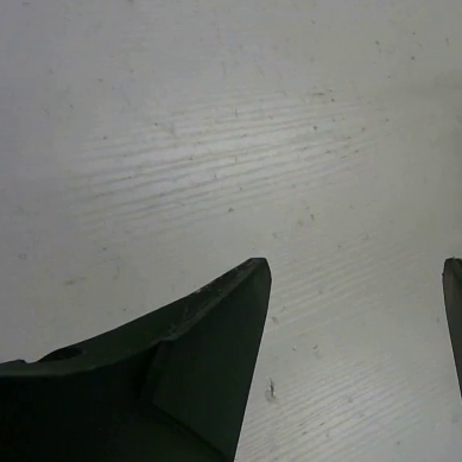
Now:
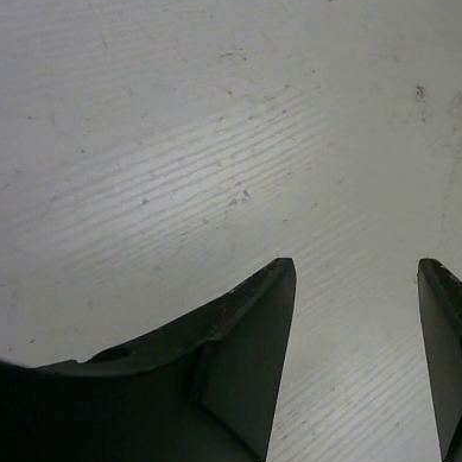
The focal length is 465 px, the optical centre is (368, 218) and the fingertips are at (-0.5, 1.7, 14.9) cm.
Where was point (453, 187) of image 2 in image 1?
out of view
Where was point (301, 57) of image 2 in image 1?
[379, 105]
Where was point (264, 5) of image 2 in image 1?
[357, 55]
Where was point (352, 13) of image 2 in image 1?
[429, 73]
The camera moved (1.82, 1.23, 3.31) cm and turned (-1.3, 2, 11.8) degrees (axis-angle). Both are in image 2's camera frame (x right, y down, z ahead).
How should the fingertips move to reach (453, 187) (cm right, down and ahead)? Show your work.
In image 1: out of view, so can't triangulate
Depth ≈ 28.4 cm
Right of the camera = (x - centre x) × depth / focal length = (453 - 368) × 28.4 / 465 = 5.2 cm
Down from the camera = (y - centre y) × depth / focal length = (187 - 218) × 28.4 / 465 = -1.9 cm
From the fingertips = (right, down, depth) - fingertips = (5.2, -1.9, 28.4) - (-0.5, 1.7, 14.9) = (5.7, -3.6, 13.5) cm
Would the fingertips close on that exact spot? no
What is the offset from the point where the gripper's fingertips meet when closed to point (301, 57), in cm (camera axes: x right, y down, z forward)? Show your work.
In image 1: (379, 105)
Lens distortion: small
Corrected for the turn = (379, 105) rotated by (1.3, -2, -11.8) degrees = (338, 96)
Disparity in y = 96 - 57 = 39 px
Pixels from centre = 96 - 218 = -122 px
Depth = (focal length × move down - pixels from centre × move ahead) / disparity = (465 × 1.23 - (-122) × 3.31) / 39 = (571.95 - (-403.82)) / 39 = 975.77 / 39 = 25.0 cm
Right of the camera = (x - centre x) × depth / focal length = (301 - 368) × 25.0 / 465 = -3.6 cm
Down from the camera = (y - centre y) × depth / focal length = (57 - 218) × 25.0 / 465 = -8.7 cm
From the fingertips = (right, down, depth) - fingertips = (-3.6, -8.7, 25.0) - (-0.5, 1.7, 14.9) = (-3.1, -10.4, 10.1) cm
Would the fingertips close on that exact spot? no
